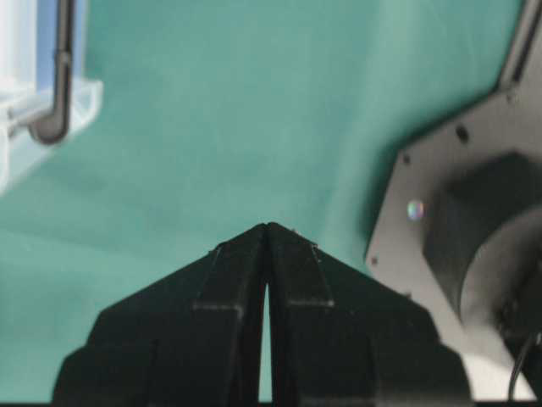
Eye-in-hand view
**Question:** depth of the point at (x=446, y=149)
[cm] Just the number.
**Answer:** 38.1

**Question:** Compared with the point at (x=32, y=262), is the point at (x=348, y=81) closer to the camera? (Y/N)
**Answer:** Y

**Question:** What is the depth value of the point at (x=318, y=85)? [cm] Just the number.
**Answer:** 38.2

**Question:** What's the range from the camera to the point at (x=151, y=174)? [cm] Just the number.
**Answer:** 41.4

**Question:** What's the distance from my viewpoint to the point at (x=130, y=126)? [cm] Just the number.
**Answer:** 39.9

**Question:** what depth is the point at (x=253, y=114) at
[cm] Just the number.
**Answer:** 39.2

